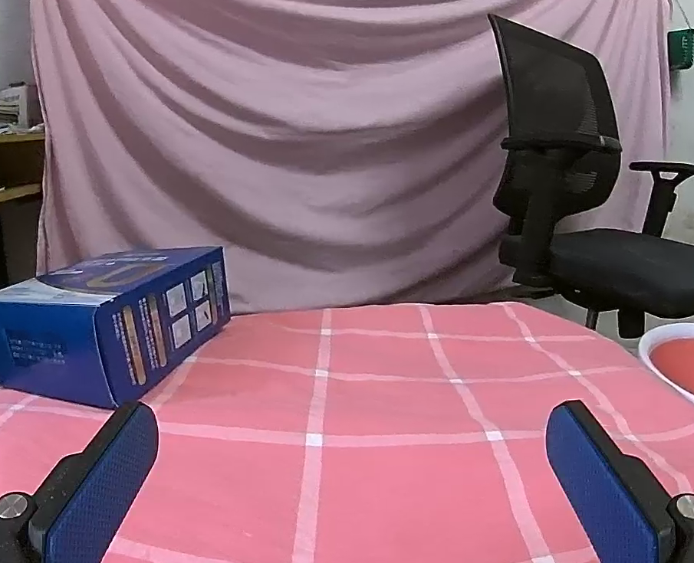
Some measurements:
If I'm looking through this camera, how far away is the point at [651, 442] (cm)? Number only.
25.2
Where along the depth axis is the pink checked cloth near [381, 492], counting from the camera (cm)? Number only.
22.5
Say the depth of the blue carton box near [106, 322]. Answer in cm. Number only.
26.4
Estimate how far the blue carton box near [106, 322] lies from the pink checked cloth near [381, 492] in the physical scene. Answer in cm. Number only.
19.0
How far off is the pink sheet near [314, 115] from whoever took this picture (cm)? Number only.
111.8
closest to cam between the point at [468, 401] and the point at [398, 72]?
point at [468, 401]
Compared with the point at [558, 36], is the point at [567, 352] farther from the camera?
no
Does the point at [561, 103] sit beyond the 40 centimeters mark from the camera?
yes
